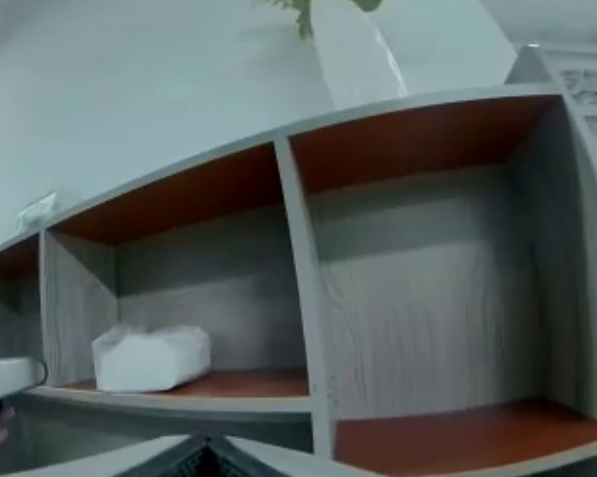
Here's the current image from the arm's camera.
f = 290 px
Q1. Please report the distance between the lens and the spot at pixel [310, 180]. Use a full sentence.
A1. From the lens, the spot at pixel [310, 180] is about 33 centimeters away.

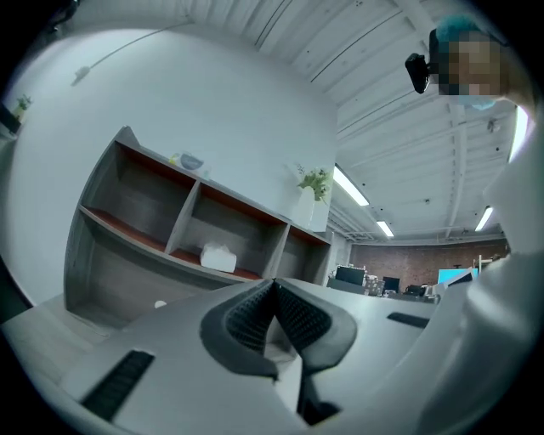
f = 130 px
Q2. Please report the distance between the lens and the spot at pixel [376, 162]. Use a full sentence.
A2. From the lens, the spot at pixel [376, 162] is about 161 centimeters away.

